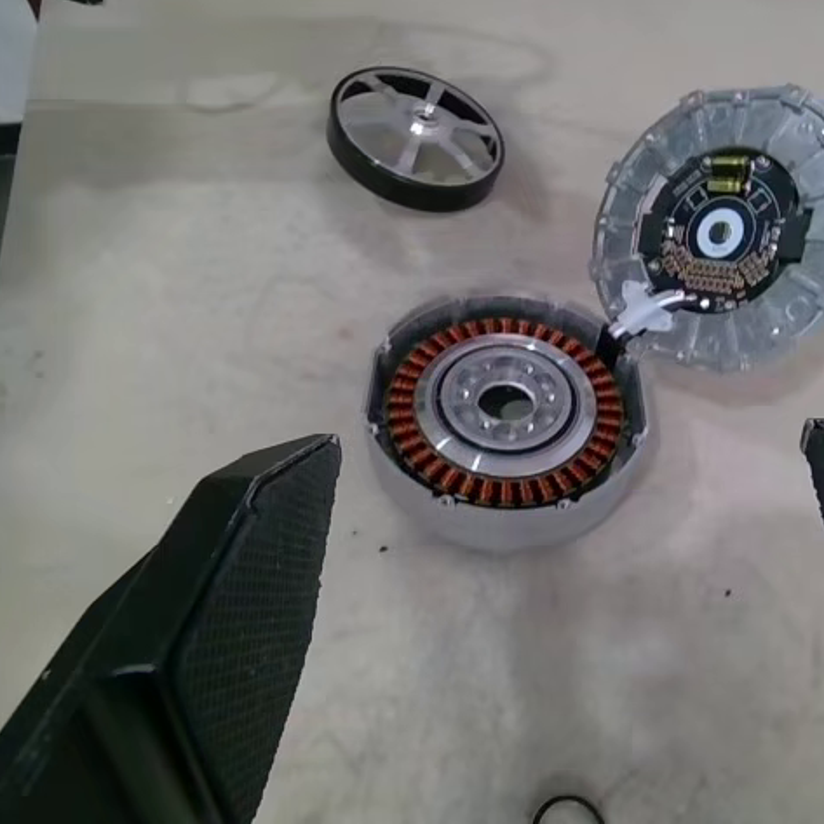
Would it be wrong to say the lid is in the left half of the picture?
Yes.

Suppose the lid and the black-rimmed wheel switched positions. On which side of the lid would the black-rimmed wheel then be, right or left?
Right.

